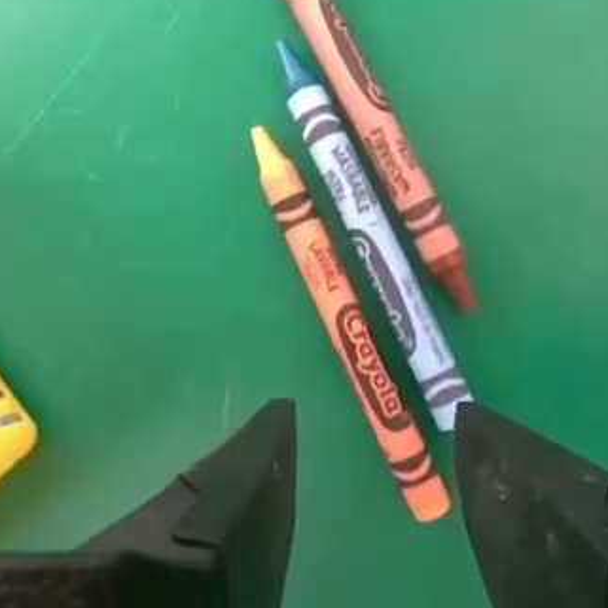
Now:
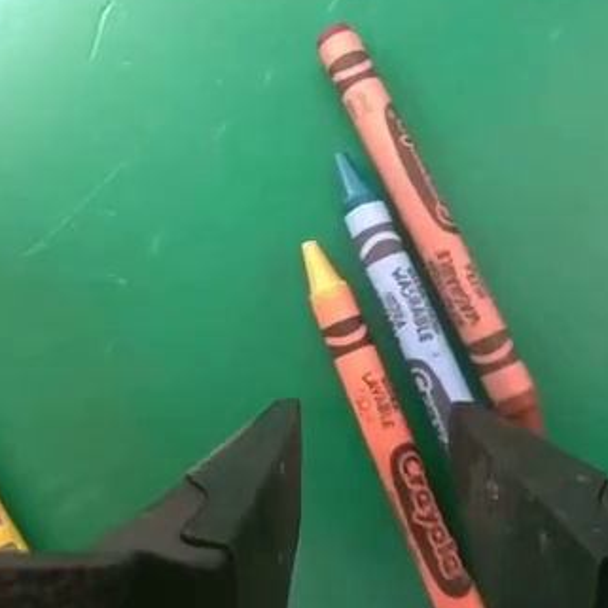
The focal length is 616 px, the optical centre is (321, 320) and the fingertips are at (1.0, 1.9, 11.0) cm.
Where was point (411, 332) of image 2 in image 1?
[351, 205]
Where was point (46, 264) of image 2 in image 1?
[21, 164]
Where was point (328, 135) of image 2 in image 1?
[269, 22]
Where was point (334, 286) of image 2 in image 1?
[281, 167]
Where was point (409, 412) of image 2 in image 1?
[353, 276]
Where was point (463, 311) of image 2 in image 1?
[396, 181]
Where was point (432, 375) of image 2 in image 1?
[371, 243]
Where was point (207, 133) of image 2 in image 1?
[158, 27]
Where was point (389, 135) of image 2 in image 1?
[324, 19]
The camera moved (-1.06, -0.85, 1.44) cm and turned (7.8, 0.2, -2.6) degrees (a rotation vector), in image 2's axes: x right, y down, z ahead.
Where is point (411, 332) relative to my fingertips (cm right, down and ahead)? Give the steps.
In image 1: (351, 205)
Lens distortion: small
Corrected for the turn = (351, 205) rotated by (-7.8, -0.2, 2.6) degrees = (352, 292)
Disparity in x = 352 - 411 = -59 px
Pixels from centre = 352 - 321 = 31 px
Depth = (focal length * move right - pixels from centre * move ahead) / disparity = (616 * (-1.06) - 31 * 1.44) / (-59) = (-652.96 - 44.64) / (-59) = -697.6 / (-59) = 11.8 cm
Right of the camera = (x - centre x) * depth / focal length = (411 - 321) * 11.8 / 616 = 1.7 cm
Down from the camera = (y - centre y) * depth / focal length = (332 - 320) * 11.8 / 616 = 0.2 cm
Offset = (right, down, depth) - fingertips = (1.7, 0.2, 11.8) - (1.0, 1.9, 11.0) = (0.7, -1.7, 0.8) cm
Between the fingers? maybe
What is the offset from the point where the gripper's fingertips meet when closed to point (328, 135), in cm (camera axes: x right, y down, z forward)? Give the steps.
In image 1: (269, 22)
Lens distortion: small
Corrected for the turn = (269, 22) rotated by (-7.8, -0.2, 2.6) degrees = (281, 118)
Disparity in x = 281 - 328 = -47 px
Pixels from centre = 281 - 321 = -40 px
Depth = (focal length * move right - pixels from centre * move ahead) / disparity = (616 * (-1.06) - (-40) * 1.44) / (-47) = (-652.96 - (-57.6)) / (-47) = -595.36 / (-47) = 12.7 cm
Right of the camera = (x - centre x) * depth / focal length = (328 - 321) * 12.7 / 616 = 0.1 cm
Down from the camera = (y - centre y) * depth / focal length = (135 - 320) * 12.7 / 616 = -3.8 cm
Offset = (right, down, depth) - fingertips = (0.1, -3.8, 12.7) - (1.0, 1.9, 11.0) = (-0.9, -5.7, 1.7) cm
Between the fingers? no
